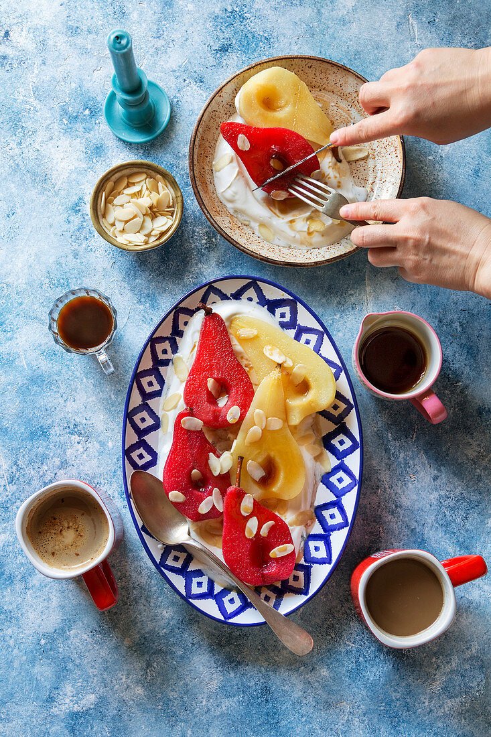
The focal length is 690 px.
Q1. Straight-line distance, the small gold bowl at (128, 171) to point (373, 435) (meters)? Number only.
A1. 0.373

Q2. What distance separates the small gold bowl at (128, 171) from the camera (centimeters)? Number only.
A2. 70.9

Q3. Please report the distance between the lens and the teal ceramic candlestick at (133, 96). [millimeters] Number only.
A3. 697

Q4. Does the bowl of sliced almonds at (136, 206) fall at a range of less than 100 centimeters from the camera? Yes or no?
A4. yes

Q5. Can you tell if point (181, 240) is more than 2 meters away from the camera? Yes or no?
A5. no

